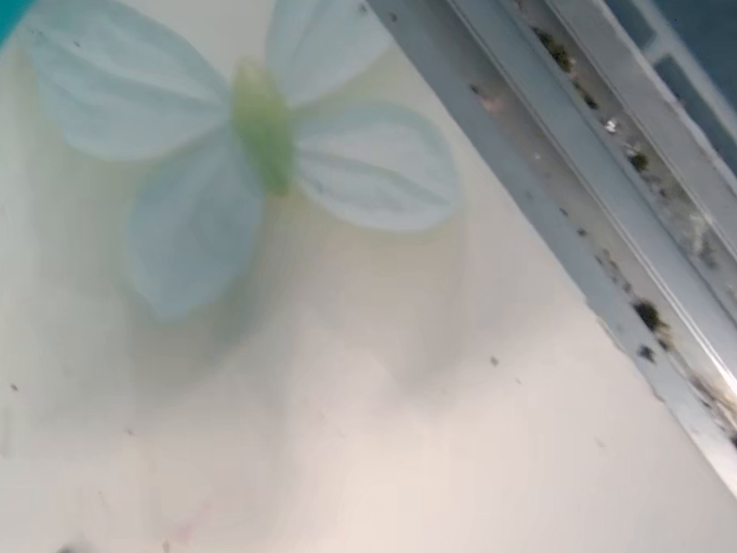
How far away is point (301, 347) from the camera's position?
143 millimetres

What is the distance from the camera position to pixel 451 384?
149 mm

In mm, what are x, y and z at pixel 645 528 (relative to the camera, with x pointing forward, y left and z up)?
(154, -69, -61)

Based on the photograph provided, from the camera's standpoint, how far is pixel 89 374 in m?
0.13

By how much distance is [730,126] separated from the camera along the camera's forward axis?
0.20 metres

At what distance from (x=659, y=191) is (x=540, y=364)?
80 mm

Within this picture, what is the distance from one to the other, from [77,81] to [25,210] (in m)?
0.03

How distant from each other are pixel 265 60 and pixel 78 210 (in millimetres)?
61

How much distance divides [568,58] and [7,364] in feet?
0.63

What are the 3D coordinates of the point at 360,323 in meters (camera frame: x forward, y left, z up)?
(0.146, 0.003, -0.012)

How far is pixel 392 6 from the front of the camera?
16.3 centimetres

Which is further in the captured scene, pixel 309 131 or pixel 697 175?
pixel 697 175

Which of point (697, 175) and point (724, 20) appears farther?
point (697, 175)

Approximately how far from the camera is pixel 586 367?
0.16m

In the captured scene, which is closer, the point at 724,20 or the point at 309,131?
the point at 309,131

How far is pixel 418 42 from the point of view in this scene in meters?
0.16

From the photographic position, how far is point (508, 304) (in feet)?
0.50

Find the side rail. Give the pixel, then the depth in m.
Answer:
(644,242), 0.193 m
